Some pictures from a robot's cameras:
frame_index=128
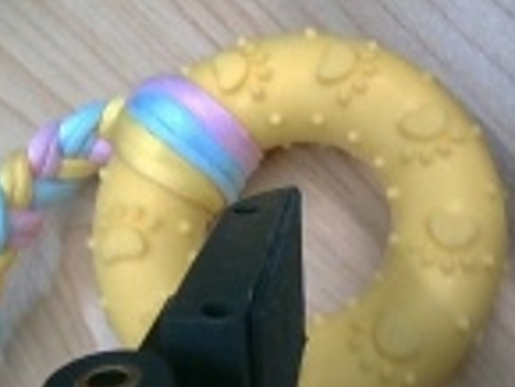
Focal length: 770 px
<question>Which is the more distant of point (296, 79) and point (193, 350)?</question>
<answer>point (296, 79)</answer>
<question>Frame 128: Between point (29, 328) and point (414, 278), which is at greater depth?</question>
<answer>point (29, 328)</answer>
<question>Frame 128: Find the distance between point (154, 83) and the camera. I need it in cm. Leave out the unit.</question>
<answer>13.4</answer>
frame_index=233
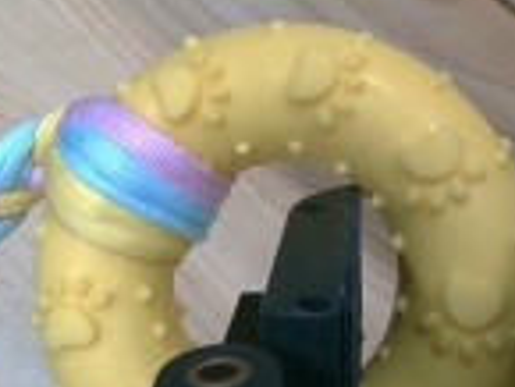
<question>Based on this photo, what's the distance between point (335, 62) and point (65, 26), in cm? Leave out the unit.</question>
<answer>15.2</answer>
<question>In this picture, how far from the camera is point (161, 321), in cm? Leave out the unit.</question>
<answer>10.1</answer>
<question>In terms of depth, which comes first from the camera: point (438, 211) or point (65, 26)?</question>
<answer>point (438, 211)</answer>
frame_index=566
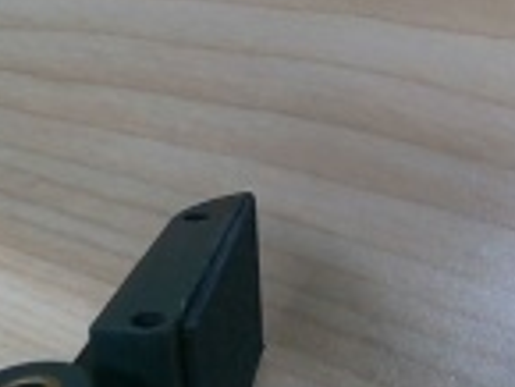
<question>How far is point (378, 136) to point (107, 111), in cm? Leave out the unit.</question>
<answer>4.5</answer>
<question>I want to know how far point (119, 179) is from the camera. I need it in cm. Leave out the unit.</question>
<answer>12.6</answer>
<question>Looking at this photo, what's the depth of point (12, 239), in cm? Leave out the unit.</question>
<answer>12.5</answer>
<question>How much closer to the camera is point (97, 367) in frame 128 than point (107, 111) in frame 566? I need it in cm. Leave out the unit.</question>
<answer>6.0</answer>
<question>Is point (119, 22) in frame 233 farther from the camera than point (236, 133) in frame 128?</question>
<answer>Yes</answer>
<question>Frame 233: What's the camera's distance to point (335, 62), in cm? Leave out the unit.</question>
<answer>9.5</answer>
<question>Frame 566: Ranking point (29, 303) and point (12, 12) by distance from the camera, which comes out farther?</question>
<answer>point (12, 12)</answer>
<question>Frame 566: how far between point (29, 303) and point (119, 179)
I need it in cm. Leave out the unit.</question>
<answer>2.3</answer>
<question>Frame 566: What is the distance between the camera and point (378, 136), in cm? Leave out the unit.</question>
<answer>12.2</answer>
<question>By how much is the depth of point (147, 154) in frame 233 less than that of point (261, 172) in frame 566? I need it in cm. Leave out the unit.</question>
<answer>2.5</answer>
